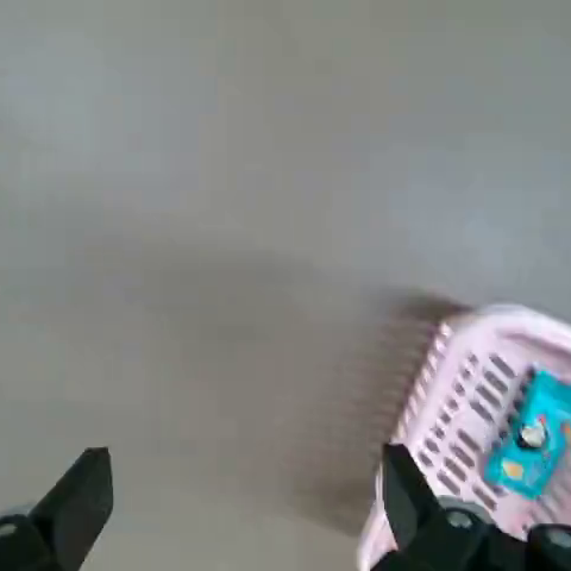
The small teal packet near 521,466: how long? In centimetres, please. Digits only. 12.4
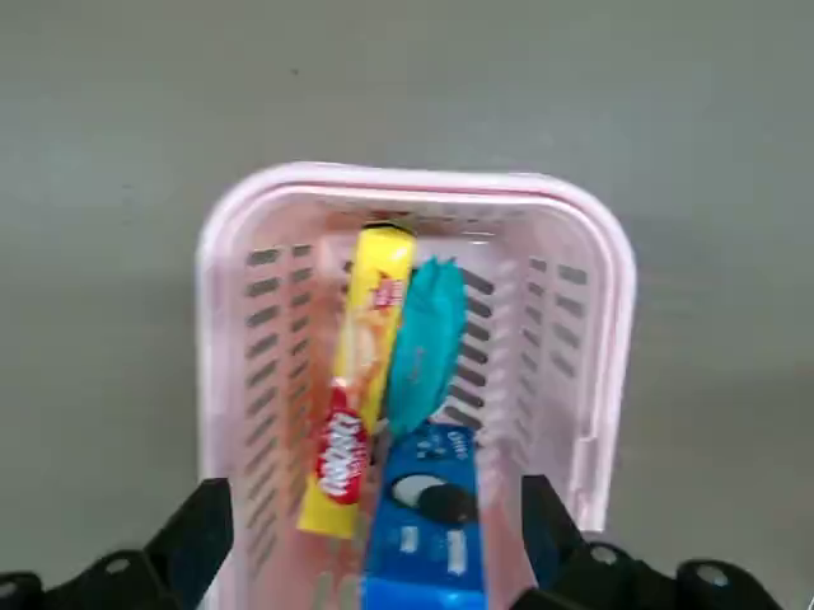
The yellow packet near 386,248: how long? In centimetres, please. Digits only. 19.9
